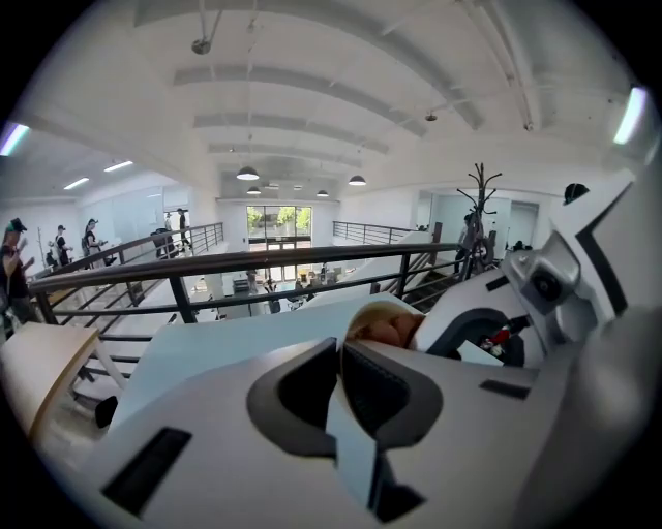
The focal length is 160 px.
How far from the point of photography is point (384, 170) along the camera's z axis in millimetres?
4723

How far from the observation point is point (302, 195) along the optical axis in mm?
6344

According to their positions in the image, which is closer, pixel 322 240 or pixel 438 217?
pixel 438 217

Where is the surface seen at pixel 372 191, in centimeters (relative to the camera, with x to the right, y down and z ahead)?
(144.4, -261.3, 530.1)

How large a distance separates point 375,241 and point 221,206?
6531mm

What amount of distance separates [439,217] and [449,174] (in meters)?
1.992

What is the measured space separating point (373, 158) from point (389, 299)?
5.628m

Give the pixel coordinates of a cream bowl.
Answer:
[380,316]

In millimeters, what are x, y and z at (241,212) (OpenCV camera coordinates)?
(-3937, -2191, 5971)

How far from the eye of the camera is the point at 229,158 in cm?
416.9

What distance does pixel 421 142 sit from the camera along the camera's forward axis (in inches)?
133.73

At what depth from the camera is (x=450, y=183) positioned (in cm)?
307.6

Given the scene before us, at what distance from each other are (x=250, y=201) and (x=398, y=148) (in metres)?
5.853

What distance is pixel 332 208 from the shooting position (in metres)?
6.946

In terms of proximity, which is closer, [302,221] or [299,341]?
[299,341]

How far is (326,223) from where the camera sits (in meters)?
7.155

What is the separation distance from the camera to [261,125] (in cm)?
288.8

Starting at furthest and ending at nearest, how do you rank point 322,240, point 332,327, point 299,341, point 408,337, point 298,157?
1. point 322,240
2. point 298,157
3. point 332,327
4. point 299,341
5. point 408,337
